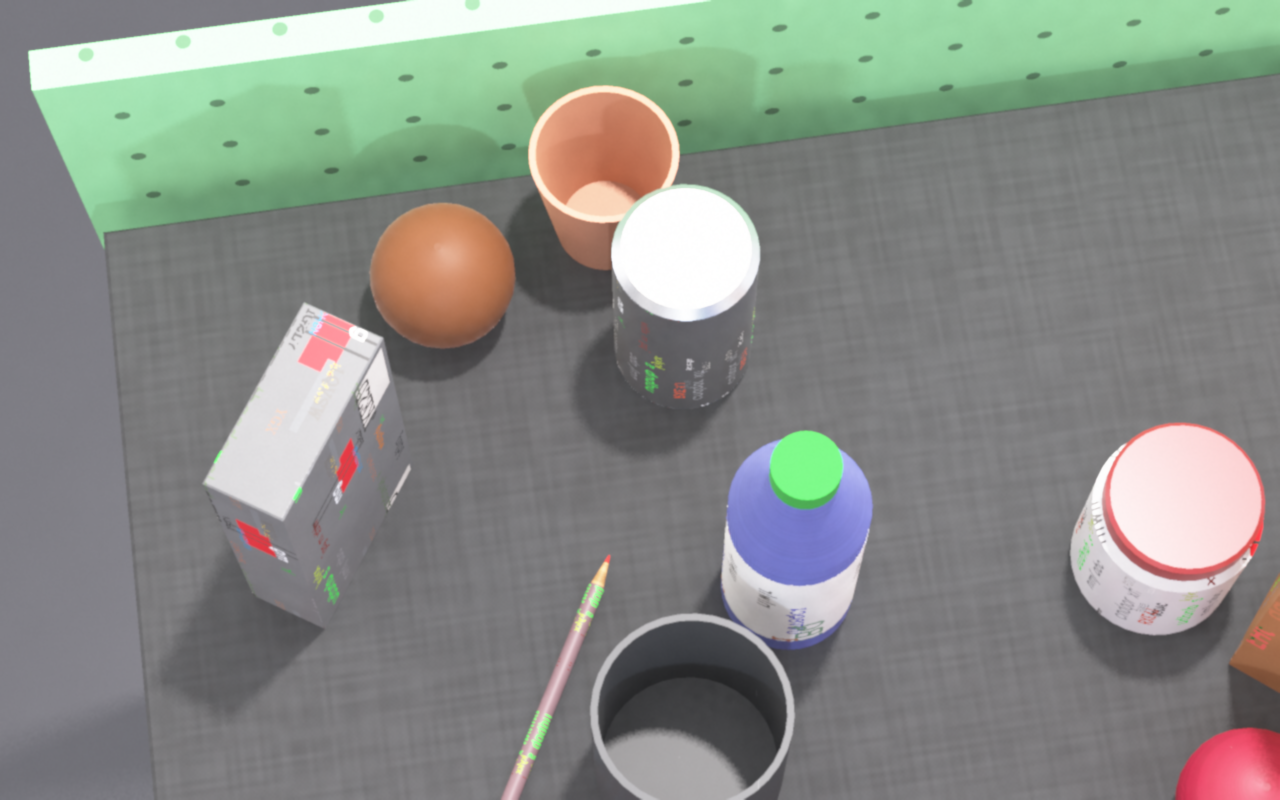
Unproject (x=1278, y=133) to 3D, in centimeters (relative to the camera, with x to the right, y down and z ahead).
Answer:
(31.8, -13.3, 141.7)

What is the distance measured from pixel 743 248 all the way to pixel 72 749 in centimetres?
114.5

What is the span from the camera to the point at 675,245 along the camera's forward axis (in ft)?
4.145

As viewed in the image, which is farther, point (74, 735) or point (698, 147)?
point (74, 735)

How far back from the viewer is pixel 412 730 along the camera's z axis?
1.312 metres

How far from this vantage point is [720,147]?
1.468 meters

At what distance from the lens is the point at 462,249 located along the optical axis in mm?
1322

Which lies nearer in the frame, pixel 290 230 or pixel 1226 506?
pixel 1226 506

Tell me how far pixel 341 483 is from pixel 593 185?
0.242 m

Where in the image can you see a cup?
[599,165]

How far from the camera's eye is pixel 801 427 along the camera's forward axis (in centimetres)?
136.3

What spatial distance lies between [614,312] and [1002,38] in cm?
24.8

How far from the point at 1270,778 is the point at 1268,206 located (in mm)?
311

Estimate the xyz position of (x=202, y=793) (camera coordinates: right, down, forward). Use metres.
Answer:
(-0.201, 0.180, 1.302)

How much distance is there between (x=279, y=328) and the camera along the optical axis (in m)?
1.381

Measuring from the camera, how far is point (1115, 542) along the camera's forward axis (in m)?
1.255

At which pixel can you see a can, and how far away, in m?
(684,295), 1.255 m

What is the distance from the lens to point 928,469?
135.6 centimetres

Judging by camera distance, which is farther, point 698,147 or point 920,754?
point 698,147
